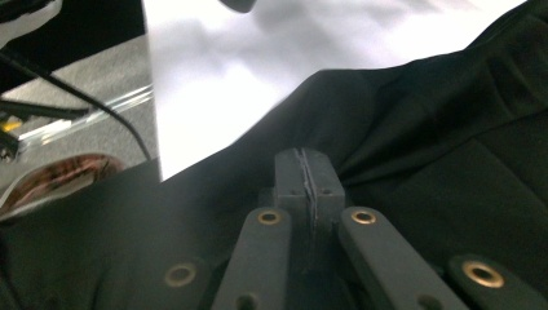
> How far does the camera sit from the point at (x=128, y=63)? I need it in cm. A rough figure will do.
133
> How far into the scene is the point at (x=36, y=119), counting from the camera? I need it in cm. A rough figure will do.
124
> I want to know how far the point at (x=151, y=35) is from the camera. I need it in cm. A rough figure will do.
18
> Tell me the distance between the camera and the point at (x=80, y=132). I need it in cm. A rough figure will do.
115
> Less than 72 centimetres from the camera: is that where the point at (x=35, y=113) is?
Nope.
> how far away is the point at (x=107, y=168) from the camera in this shot
I need it in cm. A rough figure will do.
31
> camera to the point at (x=74, y=80) distance pls
I need it in cm. A rough figure will do.
135
